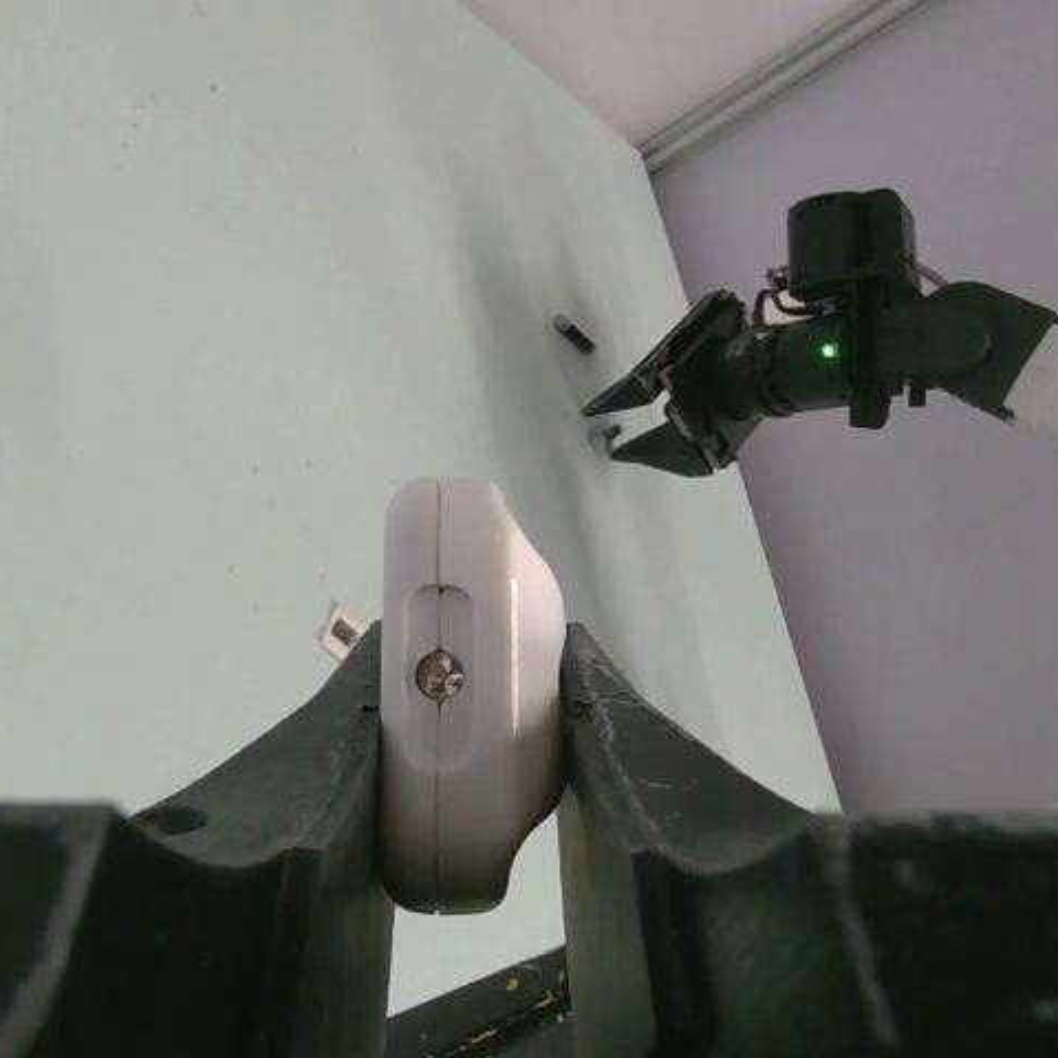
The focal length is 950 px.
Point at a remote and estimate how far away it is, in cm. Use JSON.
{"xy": [463, 563], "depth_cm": 10.6}
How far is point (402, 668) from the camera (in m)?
0.105
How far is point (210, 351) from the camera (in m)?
0.428
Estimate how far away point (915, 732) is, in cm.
82.7
